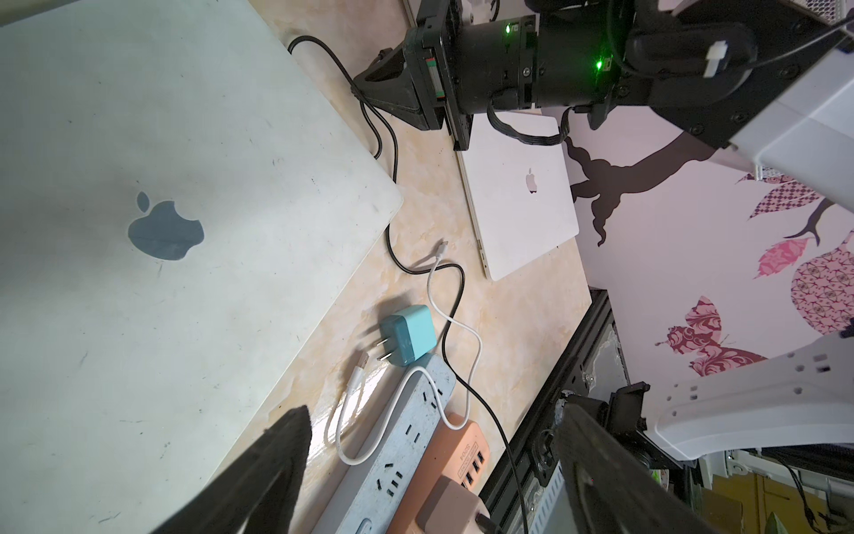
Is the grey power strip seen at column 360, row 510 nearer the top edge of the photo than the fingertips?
no
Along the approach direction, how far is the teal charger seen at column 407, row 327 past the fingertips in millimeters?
152 mm
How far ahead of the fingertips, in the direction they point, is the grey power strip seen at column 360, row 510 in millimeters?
56 mm
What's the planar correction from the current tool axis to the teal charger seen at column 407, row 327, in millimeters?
19 mm to the left and 84 mm down
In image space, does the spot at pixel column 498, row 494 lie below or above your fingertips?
below
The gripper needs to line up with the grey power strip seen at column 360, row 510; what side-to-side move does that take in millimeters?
50 mm to the left
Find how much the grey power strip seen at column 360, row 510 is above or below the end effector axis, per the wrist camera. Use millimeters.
166 mm down
